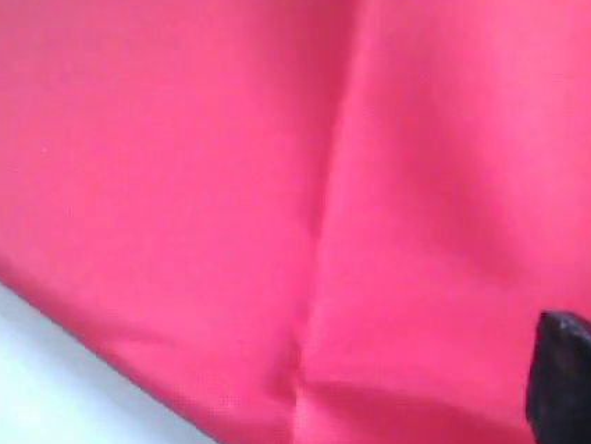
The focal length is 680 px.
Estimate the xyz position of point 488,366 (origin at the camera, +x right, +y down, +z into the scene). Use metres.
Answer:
(0.070, 0.052, 0.259)

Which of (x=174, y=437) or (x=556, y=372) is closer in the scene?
(x=556, y=372)

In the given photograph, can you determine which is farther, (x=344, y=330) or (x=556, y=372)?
(x=344, y=330)

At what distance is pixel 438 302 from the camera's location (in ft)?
0.850

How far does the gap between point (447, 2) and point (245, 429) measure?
172mm

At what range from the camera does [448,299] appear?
26.0cm

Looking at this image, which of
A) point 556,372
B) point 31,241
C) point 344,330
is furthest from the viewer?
point 344,330

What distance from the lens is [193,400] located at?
250 millimetres

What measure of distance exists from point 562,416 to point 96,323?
0.171m

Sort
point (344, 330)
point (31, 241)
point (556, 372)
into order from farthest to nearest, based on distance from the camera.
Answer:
point (344, 330) → point (31, 241) → point (556, 372)

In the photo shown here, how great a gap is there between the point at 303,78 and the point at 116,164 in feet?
0.243

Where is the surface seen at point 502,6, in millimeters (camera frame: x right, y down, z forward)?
(76, -80, 254)

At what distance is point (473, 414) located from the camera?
25.7cm

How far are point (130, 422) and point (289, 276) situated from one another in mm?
77

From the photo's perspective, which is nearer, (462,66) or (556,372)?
(556,372)

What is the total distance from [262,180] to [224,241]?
26 mm

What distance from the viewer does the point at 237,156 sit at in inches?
9.61

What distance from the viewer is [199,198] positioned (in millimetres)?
243

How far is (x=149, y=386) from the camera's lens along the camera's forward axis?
24.7cm

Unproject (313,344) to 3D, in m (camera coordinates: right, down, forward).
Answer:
(0.006, 0.045, 0.255)

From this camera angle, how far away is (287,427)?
10.11 inches

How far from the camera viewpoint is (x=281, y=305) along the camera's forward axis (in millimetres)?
252

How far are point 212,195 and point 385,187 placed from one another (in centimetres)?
6.4
